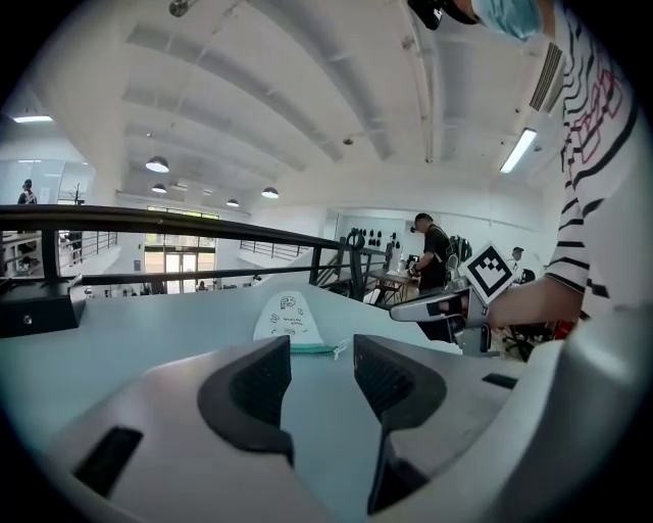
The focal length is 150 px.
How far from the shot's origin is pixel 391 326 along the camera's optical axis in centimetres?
46.0

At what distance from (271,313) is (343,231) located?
5963 mm

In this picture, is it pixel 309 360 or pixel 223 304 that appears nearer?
pixel 309 360

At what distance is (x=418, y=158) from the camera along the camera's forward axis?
10.680 ft

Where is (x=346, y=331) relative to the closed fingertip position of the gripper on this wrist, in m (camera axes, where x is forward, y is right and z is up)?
(0.291, 0.050, -0.140)

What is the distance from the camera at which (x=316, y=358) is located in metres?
0.28

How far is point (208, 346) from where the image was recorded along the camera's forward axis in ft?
0.78

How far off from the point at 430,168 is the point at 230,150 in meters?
5.72

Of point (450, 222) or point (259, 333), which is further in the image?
point (450, 222)

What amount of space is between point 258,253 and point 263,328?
665.7 cm

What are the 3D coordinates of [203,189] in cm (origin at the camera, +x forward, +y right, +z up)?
(462.9, -458.3, 270.9)

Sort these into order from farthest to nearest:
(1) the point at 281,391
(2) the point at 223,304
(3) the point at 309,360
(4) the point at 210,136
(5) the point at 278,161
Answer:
(5) the point at 278,161 → (4) the point at 210,136 → (2) the point at 223,304 → (3) the point at 309,360 → (1) the point at 281,391

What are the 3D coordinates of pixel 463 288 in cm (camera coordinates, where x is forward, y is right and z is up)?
(17.5, 19.8, -3.9)

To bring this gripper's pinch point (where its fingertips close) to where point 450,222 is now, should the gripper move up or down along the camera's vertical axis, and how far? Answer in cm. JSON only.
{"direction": "up", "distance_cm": 98.2}

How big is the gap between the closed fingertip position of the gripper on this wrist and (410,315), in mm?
172

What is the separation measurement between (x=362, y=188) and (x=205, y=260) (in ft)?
23.53

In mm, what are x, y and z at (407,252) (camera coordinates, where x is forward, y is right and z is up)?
(4969, 2851, 291)

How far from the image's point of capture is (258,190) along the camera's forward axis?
606.5cm

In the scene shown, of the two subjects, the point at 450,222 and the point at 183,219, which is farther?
the point at 450,222

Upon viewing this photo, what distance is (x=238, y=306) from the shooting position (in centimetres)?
43.3

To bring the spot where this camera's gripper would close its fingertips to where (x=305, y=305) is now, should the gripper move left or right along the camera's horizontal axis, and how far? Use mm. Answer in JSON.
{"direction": "left", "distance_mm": 61}

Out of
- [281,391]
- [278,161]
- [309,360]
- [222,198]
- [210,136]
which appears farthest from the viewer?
[222,198]

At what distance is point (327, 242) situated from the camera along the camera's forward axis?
126.0 centimetres

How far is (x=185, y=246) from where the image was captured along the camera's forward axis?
206.85 inches

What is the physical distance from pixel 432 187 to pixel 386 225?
221.6cm

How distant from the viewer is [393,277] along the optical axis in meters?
1.73

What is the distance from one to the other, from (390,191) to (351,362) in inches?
173.16
